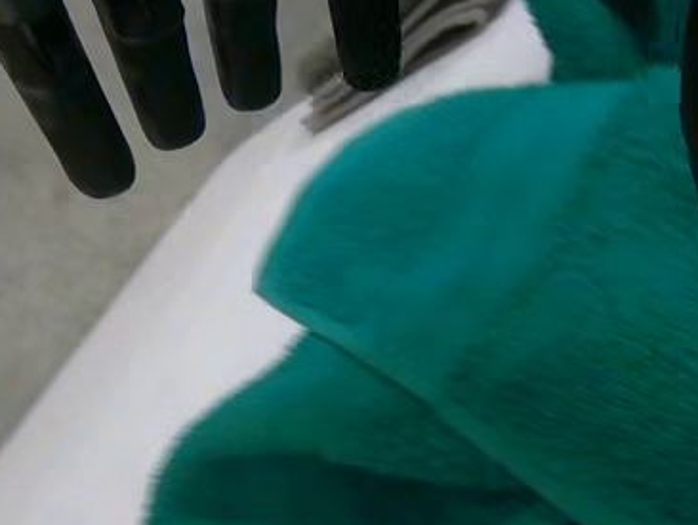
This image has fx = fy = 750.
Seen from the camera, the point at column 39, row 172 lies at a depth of 29.4in.
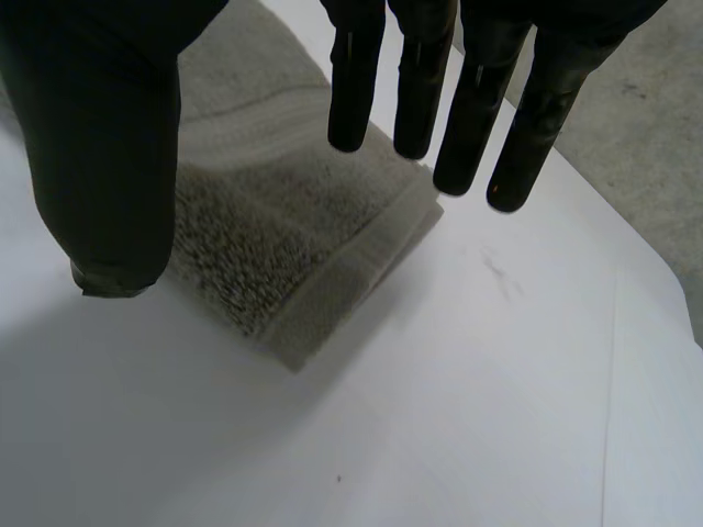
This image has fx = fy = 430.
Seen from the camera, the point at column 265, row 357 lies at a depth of 6.2in.
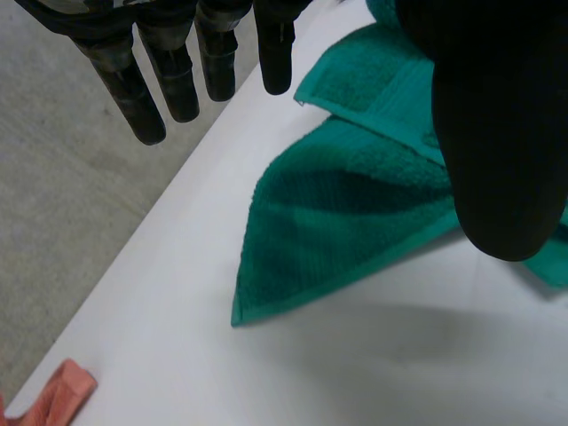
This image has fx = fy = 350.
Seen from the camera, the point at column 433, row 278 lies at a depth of 6.4in.
